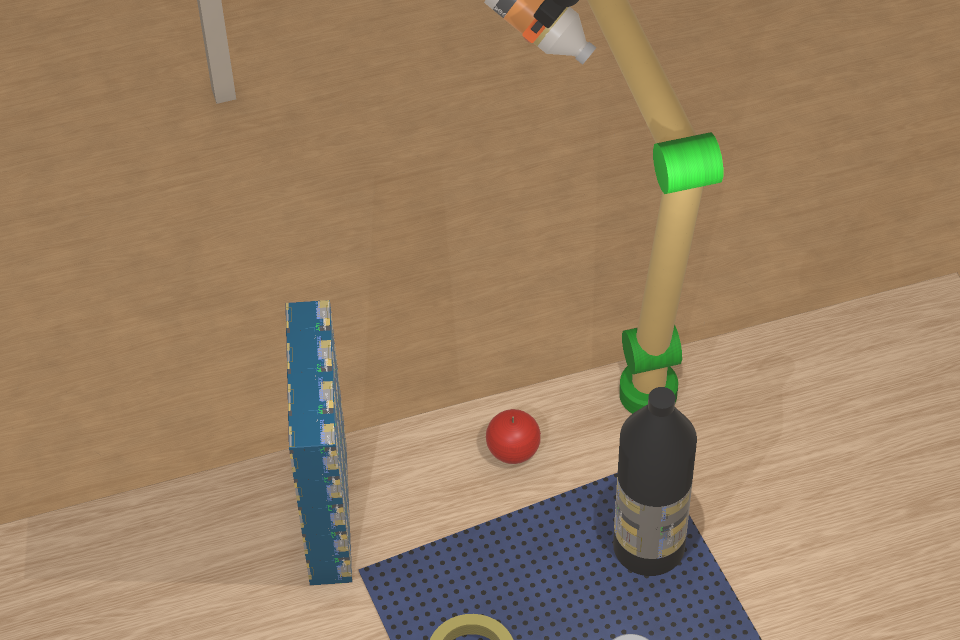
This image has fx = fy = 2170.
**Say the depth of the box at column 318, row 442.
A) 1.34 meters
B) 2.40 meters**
B

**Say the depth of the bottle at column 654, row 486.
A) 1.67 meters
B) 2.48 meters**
B

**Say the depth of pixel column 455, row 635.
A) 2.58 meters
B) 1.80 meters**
A

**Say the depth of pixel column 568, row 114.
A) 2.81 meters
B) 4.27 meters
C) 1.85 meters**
B

